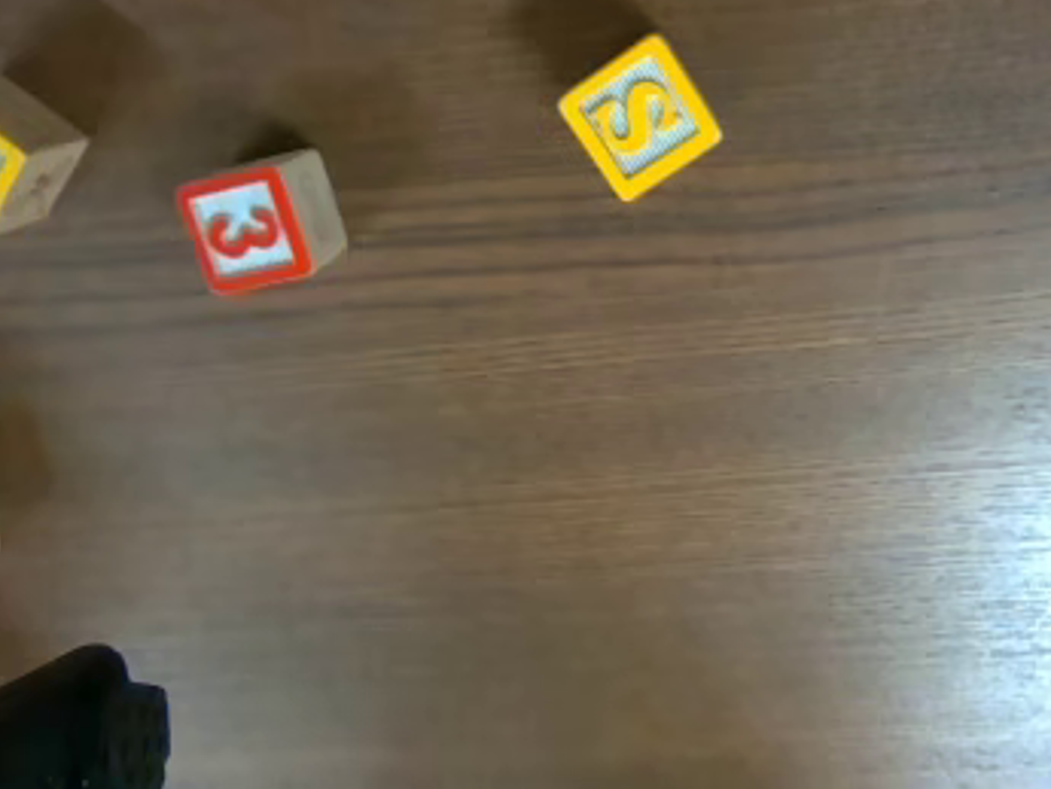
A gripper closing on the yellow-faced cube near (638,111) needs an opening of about 1.2 in.
